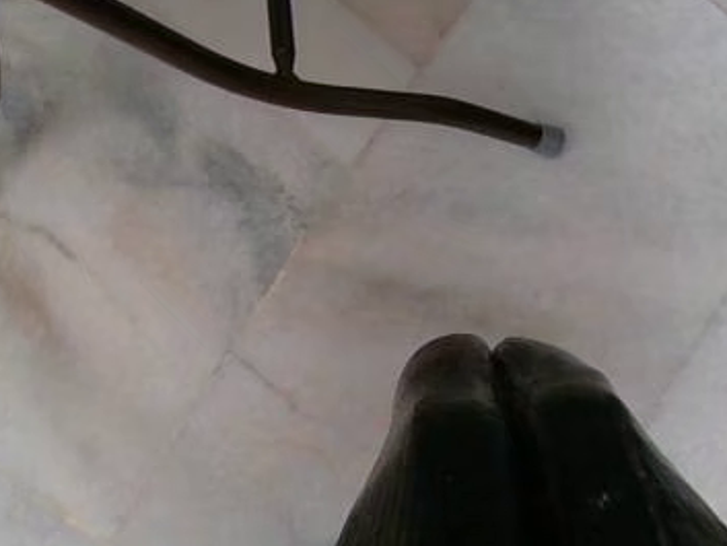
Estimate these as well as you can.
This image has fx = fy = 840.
the point at [699, 48] camera distance: 72.9 cm.
depth reading for the point at [666, 42]: 73.5 cm.
camera depth of the point at [583, 244]: 69.7 cm.
depth to the point at [209, 205]: 75.8 cm.
sensor-to-point at [171, 167] distance: 77.5 cm.
the point at [713, 87] camera depth: 71.8 cm.
the point at [443, 101] distance from viewpoint: 65.3 cm.
